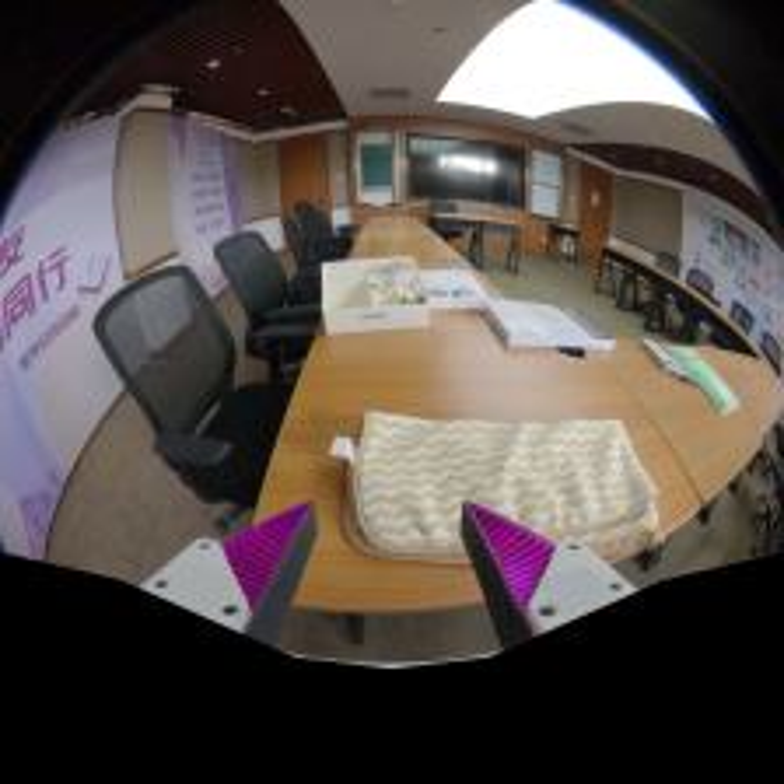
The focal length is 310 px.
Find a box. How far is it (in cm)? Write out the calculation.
Position in the image: (348, 299)
Opposite edges: (322, 299), (426, 290)
Size in the image = √((426 − 322)² + (299 − 290)²) = 104 px
Real size ≈ 23.0 cm
Depth = focal length × real size / size in the image = 310 × 23.0 / 104 = 68.6 cm
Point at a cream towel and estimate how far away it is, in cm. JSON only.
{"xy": [411, 484], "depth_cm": 28.9}
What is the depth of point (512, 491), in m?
0.274
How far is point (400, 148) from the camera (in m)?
4.095
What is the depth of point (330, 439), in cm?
38.0
